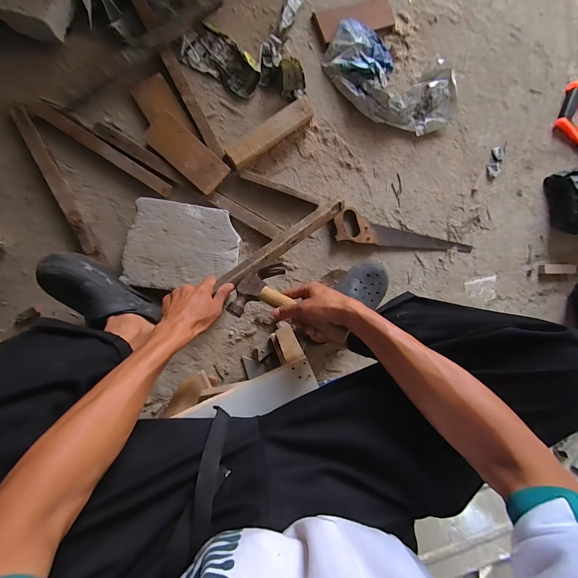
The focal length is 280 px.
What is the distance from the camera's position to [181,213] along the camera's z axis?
0.643 meters

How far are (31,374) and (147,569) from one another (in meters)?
0.283

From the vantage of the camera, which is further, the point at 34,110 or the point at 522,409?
the point at 34,110

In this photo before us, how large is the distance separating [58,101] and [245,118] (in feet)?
1.464

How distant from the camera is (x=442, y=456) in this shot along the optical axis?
36.2cm

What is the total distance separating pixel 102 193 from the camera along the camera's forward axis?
2.277ft

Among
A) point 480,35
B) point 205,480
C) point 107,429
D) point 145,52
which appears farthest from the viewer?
point 480,35

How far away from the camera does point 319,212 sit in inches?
23.54

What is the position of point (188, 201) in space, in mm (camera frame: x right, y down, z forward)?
(-248, -217, 703)

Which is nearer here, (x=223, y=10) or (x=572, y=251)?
(x=223, y=10)

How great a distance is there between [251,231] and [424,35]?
0.704 metres

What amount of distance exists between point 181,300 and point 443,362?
1.265 feet

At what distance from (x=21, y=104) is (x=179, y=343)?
0.708 metres

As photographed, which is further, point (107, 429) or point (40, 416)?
point (40, 416)

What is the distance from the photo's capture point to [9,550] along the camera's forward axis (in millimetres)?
213

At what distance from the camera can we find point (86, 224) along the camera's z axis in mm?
670

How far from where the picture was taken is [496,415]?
29.1 cm

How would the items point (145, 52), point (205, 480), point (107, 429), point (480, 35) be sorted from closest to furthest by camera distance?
1. point (107, 429)
2. point (205, 480)
3. point (145, 52)
4. point (480, 35)

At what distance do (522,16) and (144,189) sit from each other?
44.41 inches

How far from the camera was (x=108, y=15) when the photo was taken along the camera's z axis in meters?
0.655

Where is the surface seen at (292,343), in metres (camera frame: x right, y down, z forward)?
(0.007, 0.119, 0.621)

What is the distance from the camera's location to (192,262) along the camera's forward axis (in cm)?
65.6

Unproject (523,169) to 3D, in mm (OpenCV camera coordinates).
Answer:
(666, -339, 808)
